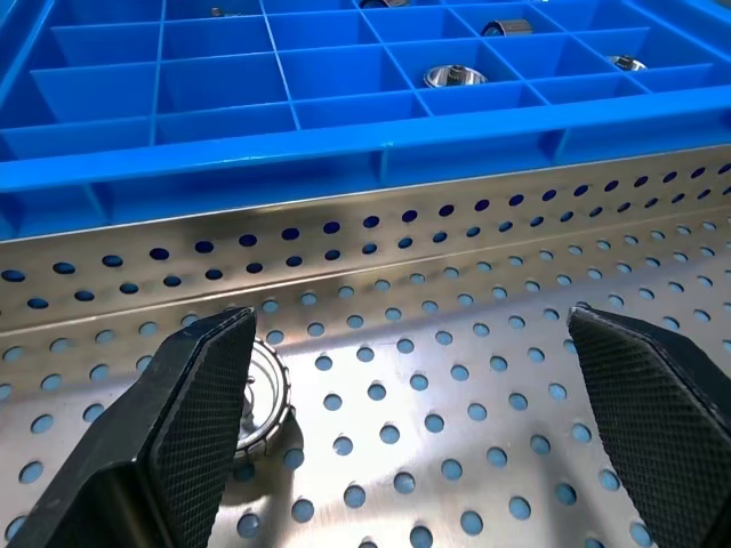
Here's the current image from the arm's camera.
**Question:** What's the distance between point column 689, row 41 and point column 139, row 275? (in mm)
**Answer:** Roughly 308mm.

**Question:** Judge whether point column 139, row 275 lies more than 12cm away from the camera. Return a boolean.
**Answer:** True

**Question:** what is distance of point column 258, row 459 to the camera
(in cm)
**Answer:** Roughly 13.6cm.

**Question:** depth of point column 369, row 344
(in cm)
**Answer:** Roughly 16.6cm.

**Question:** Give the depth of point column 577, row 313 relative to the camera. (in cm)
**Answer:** Roughly 9.7cm.

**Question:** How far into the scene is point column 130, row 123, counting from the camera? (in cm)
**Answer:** Roughly 17.9cm.

